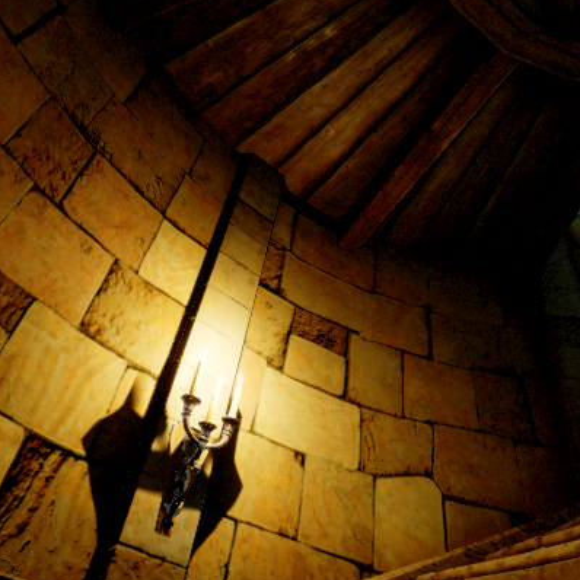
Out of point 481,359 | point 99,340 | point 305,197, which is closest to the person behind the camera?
point 99,340

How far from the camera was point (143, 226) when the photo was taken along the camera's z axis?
365 cm

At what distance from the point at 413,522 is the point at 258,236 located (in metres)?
2.67

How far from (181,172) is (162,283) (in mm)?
1175

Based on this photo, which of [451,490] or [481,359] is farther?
[481,359]

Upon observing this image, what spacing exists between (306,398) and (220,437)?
0.95 m

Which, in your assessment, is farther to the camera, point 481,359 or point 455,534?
point 481,359

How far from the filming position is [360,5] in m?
3.67

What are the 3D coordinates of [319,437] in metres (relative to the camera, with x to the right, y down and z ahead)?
(0.23, 1.18, 4.02)

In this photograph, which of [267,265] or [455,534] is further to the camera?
[267,265]

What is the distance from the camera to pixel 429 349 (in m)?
4.96

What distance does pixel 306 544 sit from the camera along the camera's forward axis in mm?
3546

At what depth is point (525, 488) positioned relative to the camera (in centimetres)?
427

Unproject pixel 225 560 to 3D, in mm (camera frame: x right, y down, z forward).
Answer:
(-430, 1706, 3186)

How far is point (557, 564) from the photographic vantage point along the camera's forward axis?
2.32 meters

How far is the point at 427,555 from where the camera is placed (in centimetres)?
384

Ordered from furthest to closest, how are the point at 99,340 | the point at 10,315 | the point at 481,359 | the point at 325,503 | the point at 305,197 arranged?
the point at 305,197, the point at 481,359, the point at 325,503, the point at 99,340, the point at 10,315

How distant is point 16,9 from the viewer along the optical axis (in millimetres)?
2779

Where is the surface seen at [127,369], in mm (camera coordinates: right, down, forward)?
(-1118, 526, 3193)

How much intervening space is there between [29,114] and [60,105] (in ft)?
0.99

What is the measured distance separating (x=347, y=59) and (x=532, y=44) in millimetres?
1450

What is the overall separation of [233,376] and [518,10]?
3.33 metres

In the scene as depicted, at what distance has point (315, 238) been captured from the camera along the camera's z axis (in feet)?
17.2
